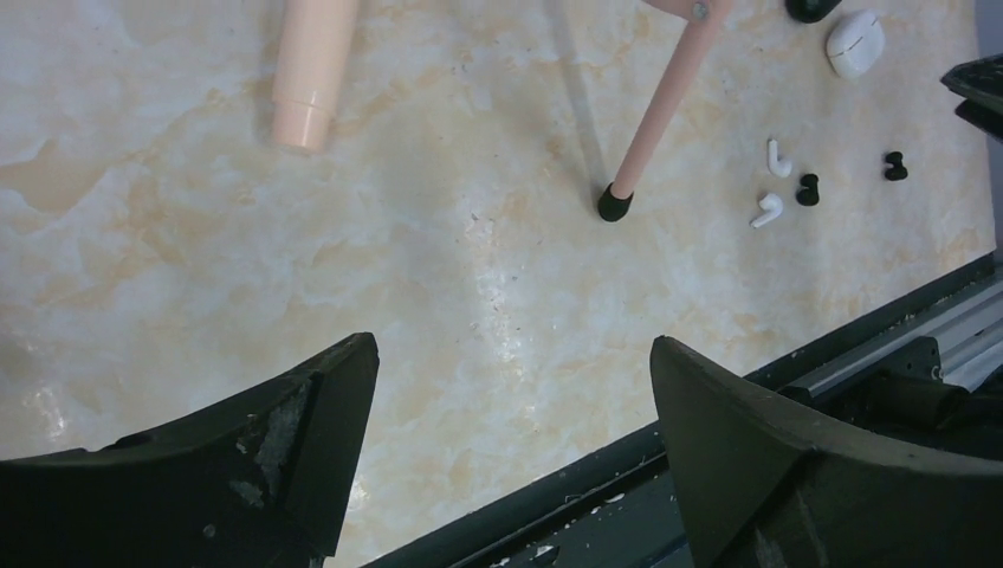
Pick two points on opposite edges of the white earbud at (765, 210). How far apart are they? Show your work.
Actual size ≈ 3.2 cm
Edge pixels: (751, 226), (779, 197)
Apparent size = √((779 − 751)² + (226 − 197)²) = 40 px
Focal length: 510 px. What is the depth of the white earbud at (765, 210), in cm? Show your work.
Distance from the camera = focal length × actual size ÷ apparent size = 510 × 3.2 ÷ 40 = 40.8 cm
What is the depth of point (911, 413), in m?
0.420
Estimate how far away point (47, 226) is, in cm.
22.9
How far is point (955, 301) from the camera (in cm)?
53.5
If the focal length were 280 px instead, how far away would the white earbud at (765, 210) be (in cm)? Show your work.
Distance from the camera = focal length × actual size ÷ apparent size = 280 × 3.2 ÷ 40 = 22.4 cm
